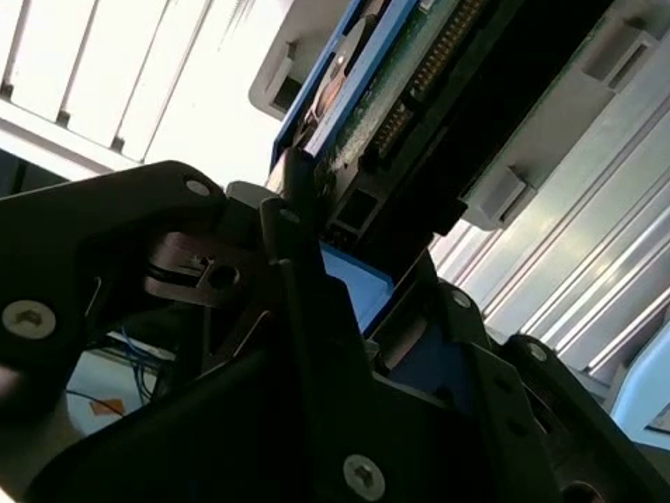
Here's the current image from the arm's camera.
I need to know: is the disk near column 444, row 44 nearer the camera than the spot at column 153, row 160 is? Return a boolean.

True

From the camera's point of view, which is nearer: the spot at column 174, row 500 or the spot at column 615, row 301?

Looks like the spot at column 174, row 500.

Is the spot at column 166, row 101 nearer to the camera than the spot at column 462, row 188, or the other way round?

The nearer one is the spot at column 462, row 188.

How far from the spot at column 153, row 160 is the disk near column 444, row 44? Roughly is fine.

Approximately 30cm.

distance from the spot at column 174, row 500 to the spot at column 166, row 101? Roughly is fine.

About 35cm.

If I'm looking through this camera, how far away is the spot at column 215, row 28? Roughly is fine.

Roughly 35cm from the viewpoint.

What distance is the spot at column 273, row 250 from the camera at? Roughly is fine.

Looks like 11cm.

